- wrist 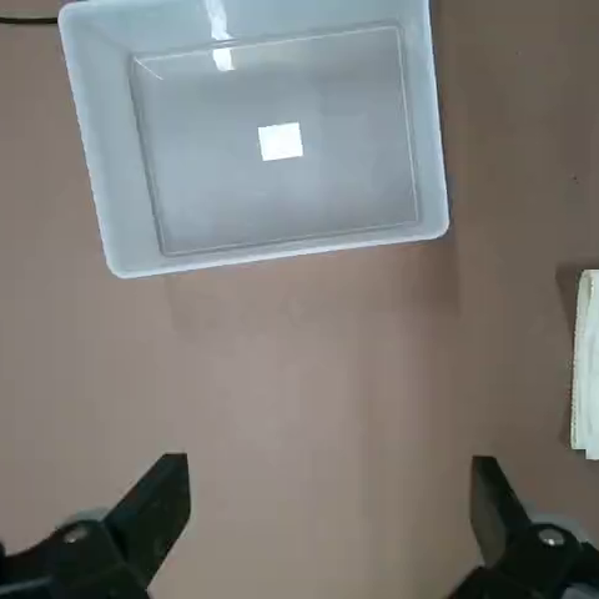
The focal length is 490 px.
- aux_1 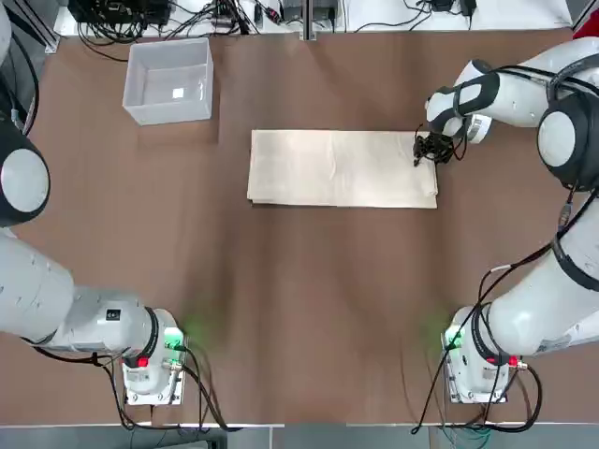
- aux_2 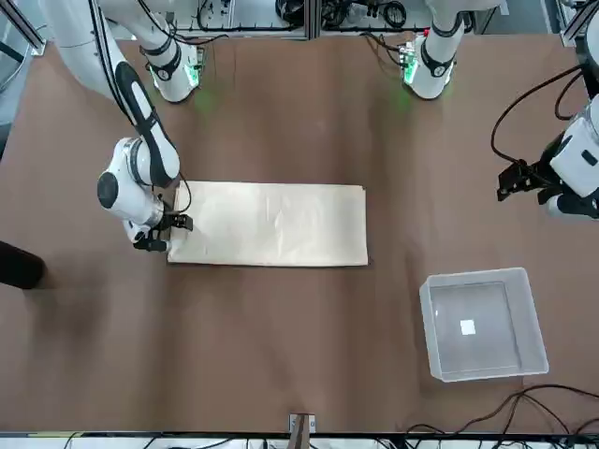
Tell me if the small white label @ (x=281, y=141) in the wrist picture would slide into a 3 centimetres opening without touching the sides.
No
